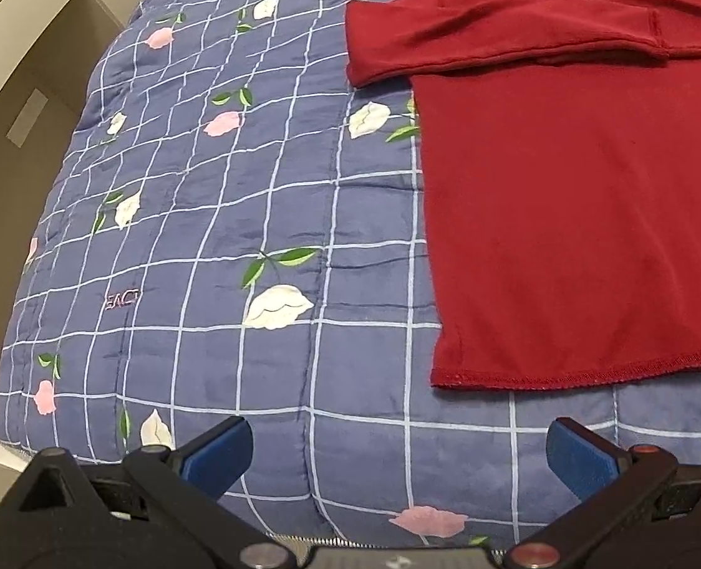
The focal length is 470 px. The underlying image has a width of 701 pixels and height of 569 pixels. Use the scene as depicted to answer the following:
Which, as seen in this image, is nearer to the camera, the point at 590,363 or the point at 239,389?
the point at 590,363

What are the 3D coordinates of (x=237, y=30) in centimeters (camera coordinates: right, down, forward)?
(-18.2, -39.2, 62.3)

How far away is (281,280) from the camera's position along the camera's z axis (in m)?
0.383

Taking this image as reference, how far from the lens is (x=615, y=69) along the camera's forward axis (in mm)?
340

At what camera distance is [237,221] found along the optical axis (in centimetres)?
43.4

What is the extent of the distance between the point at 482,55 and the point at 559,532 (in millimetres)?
421

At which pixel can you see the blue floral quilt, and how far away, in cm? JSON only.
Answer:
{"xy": [208, 189], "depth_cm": 47.6}

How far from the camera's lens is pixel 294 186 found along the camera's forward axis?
1.395 ft

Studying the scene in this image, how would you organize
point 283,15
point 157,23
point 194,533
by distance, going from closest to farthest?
1. point 194,533
2. point 283,15
3. point 157,23

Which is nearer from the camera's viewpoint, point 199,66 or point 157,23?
point 199,66

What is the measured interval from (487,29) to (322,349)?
347mm

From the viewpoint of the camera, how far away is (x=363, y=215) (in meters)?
0.381

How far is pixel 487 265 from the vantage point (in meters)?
0.304

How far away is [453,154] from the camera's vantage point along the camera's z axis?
356 mm

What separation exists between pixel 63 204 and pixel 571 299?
0.686 m

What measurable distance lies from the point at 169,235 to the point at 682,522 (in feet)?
1.601

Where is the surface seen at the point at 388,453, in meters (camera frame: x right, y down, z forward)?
(0.024, 0.113, 0.295)

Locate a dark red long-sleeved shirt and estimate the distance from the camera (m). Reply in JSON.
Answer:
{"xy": [613, 202], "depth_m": 0.288}

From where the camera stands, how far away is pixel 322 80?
19.30 inches
